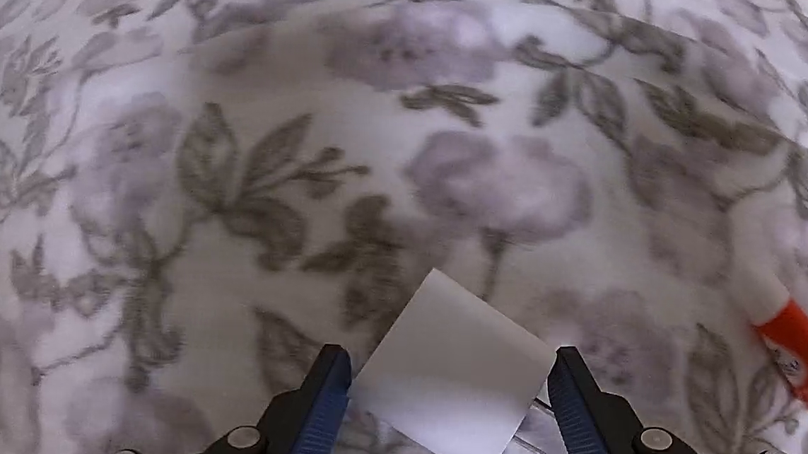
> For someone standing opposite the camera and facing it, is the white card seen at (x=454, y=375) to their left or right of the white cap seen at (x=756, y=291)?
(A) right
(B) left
(A) right
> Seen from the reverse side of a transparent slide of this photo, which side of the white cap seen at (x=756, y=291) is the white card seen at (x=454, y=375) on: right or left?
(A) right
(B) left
(A) right
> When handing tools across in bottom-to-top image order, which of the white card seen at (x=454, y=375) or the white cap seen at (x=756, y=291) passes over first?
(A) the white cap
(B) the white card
(B) the white card
